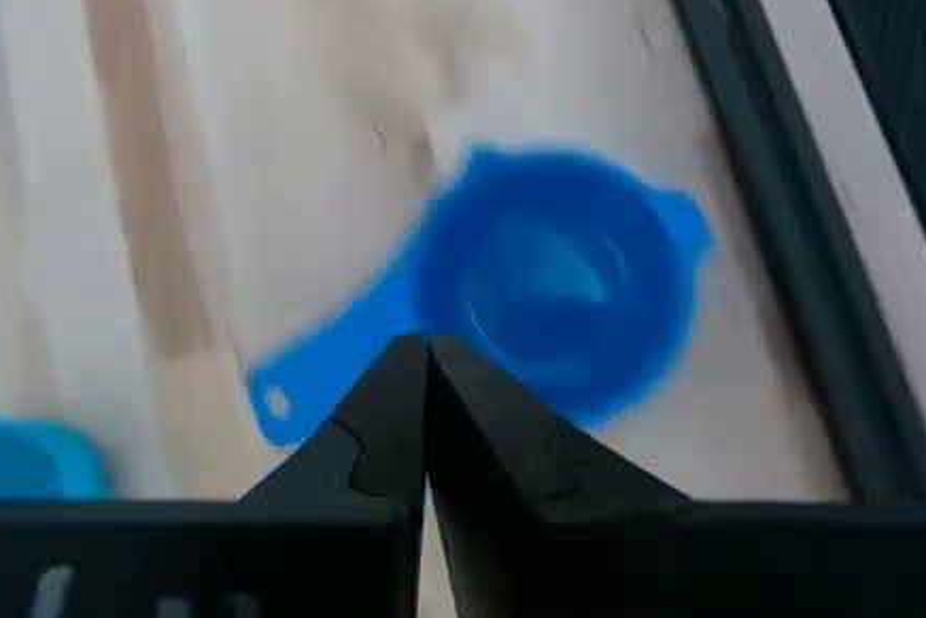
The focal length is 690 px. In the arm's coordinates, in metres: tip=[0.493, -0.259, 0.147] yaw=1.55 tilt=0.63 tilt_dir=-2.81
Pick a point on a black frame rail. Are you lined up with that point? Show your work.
Black frame rail: pixel (873, 421)
Spot straight below the gripper: (491, 385)
Gap right in the image ≈ 0.111 m
Gap up in the image ≈ -0.012 m
Image right, in the arm's axes = (cos(yaw), sin(yaw)) = (cos(1.55), sin(1.55)) = (0.021, 1.000)
Image up, in the arm's axes = (-sin(yaw), cos(yaw)) = (-1.000, 0.021)
Move = gap right × image right + gap up × image up = 0.111 × (0.021, 1.000) + (-0.012) × (-1.000, 0.021) = (0.014, 0.111) m
Goal = tip + move = (0.493, -0.259) + (0.014, 0.111) = (0.507, -0.148) m
Length of the move = √(0.014² + 0.111²) = 0.112 m
Lined up (within 0.02 m)? 0.112 ≥ 0.02, so no
